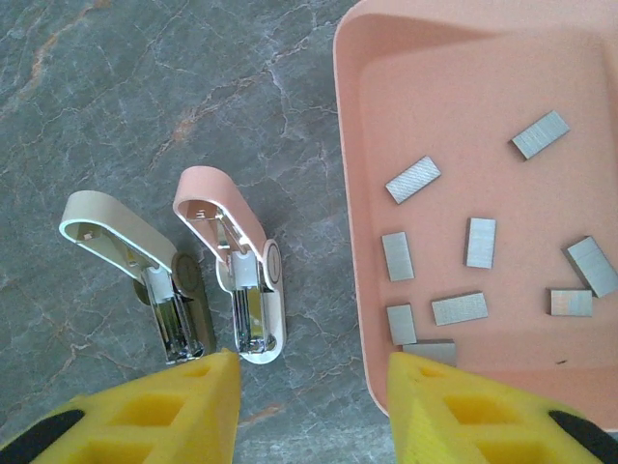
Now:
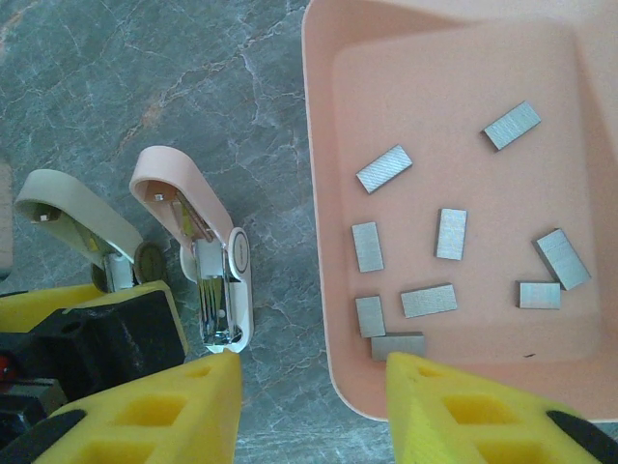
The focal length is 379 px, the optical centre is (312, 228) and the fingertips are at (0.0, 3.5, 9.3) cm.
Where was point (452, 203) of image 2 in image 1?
[481, 212]
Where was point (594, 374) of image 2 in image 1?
out of view
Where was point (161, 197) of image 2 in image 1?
[203, 215]
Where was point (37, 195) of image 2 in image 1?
[79, 216]
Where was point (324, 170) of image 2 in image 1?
[355, 181]
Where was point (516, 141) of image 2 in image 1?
[544, 150]
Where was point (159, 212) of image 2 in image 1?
[199, 228]
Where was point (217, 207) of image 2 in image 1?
[252, 220]
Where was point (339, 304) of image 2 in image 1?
[372, 311]
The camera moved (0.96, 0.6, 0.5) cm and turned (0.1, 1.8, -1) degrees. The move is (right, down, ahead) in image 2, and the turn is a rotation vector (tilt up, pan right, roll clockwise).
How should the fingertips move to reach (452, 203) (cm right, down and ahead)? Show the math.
Match in image 1: (481, 212)
Lens distortion: small
Without the rotation = (481, 212) rotated by (-0.1, -1.8, 1) degrees = (467, 216)
Parallax in x = 467 - 452 = 15 px
Pixels from centre = 467 - 312 = 155 px
Depth = (focal length * move right - pixels from centre * move ahead) / parallax = (379 * 0.96 - 155 * 0.5) / 15 = (363.84 - 77.5) / 15 = 286.34 / 15 = 19.1 cm
Right of the camera = (x - centre x) * depth / focal length = (452 - 312) * 19.1 / 379 = 7.1 cm
Down from the camera = (y - centre y) * depth / focal length = (203 - 228) * 19.1 / 379 = -1.3 cm
From the fingertips = (right, down, depth) - fingertips = (7.1, -1.3, 19.1) - (0.0, 3.5, 9.3) = (7.1, -4.8, 9.8) cm
Between the fingers? no
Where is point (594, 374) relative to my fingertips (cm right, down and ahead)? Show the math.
Match in image 1: out of view, so can't triangulate
Depth: about 16.6 cm
Right of the camera: about 12.5 cm
Down from the camera: about 6.5 cm
From the fingertips = (right, down, depth) - fingertips = (12.5, 6.5, 16.6) - (0.0, 3.5, 9.3) = (12.5, 3.0, 7.3) cm
Between the fingers? no
